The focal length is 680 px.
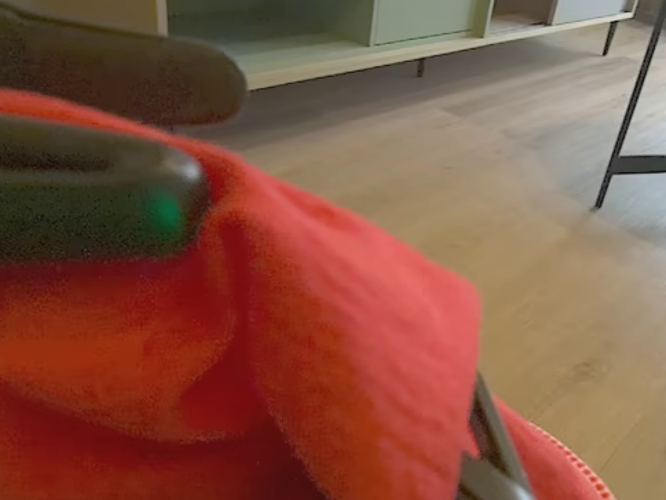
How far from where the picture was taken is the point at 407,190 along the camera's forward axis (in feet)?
4.630

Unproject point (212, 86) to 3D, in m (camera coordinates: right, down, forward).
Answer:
(-0.018, -0.024, 0.105)

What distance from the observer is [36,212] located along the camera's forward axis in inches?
2.90

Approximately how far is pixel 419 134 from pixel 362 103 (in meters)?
0.214

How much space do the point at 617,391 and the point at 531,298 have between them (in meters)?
0.231

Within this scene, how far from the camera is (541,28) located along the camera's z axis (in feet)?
6.685

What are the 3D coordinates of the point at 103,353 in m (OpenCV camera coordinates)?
(-0.025, 0.011, 0.078)

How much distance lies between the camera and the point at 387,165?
4.925 ft

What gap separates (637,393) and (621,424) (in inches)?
3.16

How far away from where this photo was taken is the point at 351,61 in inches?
61.11

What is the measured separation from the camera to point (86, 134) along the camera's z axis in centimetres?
8.1

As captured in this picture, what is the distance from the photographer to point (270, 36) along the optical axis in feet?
5.230

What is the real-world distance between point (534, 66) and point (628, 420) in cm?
169.2

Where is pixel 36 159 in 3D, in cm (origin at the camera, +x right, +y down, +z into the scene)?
(-3.2, -1.0, 7.8)

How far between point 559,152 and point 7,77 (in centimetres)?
169.7

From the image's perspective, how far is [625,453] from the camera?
0.828m

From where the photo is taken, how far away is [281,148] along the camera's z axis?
152.8cm

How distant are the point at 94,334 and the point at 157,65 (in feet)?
0.140
